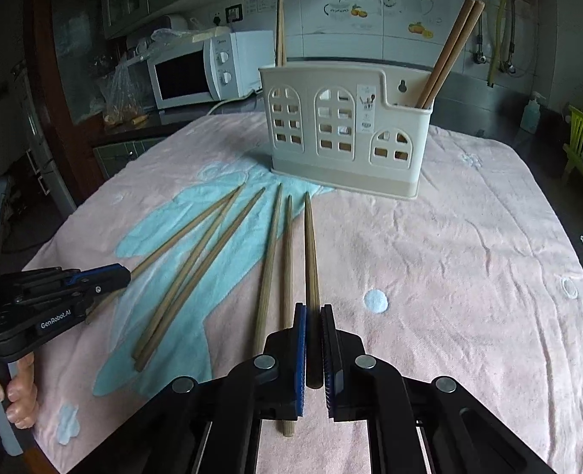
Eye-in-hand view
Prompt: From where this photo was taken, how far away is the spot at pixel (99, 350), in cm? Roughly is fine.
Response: The camera is 17 centimeters from the spot at pixel (99, 350).

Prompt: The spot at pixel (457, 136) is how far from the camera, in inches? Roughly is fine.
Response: I'd say 17 inches.

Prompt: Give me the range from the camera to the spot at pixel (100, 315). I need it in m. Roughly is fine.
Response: Depth: 0.20 meters.

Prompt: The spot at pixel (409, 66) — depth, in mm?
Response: 798 millimeters, roughly.

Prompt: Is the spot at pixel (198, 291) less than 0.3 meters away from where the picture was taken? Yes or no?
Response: Yes

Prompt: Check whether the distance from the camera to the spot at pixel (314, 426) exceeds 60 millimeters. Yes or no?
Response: Yes

